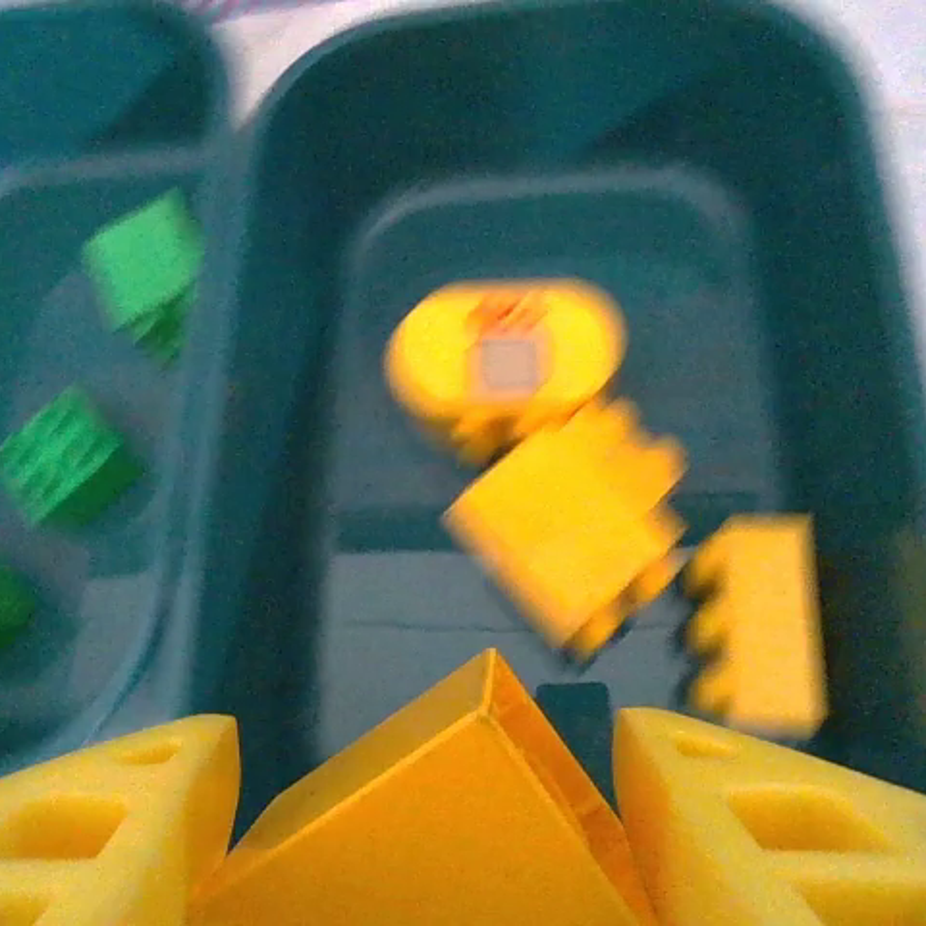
Q: What depth does the camera see the yellow lego at column 753, row 627 at, in cm? Return JSON.
A: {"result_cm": 18.0}
Q: the green lego at column 66, row 463, width
In cm, please. Return JSON.
A: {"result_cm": 3.7}
